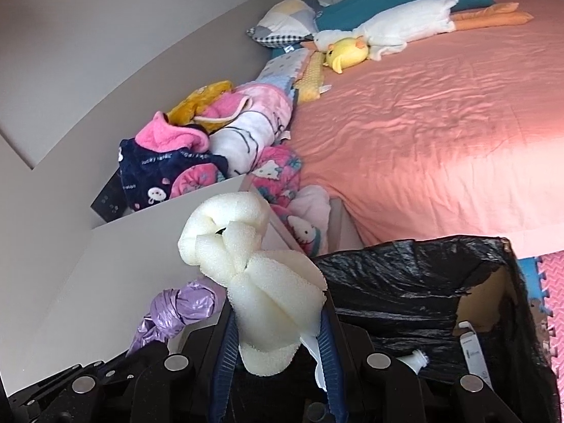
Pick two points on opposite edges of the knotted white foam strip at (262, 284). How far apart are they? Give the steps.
True size ≈ 7.1 cm
Edge pixels: (211, 197), (299, 346)
Size in the image = √((299 - 211)² + (346 - 197)²) = 173 px
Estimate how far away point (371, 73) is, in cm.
111.1
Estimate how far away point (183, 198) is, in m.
0.494
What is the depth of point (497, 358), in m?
0.328
